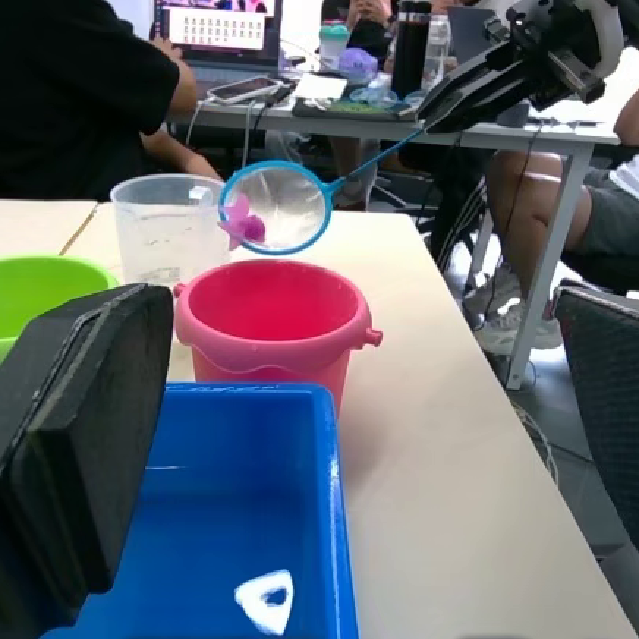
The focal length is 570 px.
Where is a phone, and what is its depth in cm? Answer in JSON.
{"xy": [242, 91], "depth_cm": 124.6}
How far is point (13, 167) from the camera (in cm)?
94.6
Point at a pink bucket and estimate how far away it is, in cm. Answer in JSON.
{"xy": [258, 321], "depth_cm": 38.3}
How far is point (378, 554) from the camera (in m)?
0.286
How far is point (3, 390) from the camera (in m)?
0.061
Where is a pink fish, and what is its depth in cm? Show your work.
Position in the image: (245, 227)
Opposite edges: (233, 205), (249, 243)
Span in pixels = √((249 − 233)² + (243 − 205)²) = 41 px
True span ≈ 3.0 cm
Depth = focal length × true span ÷ span in pixels = 570 × 3.0 ÷ 41 = 41.7 cm
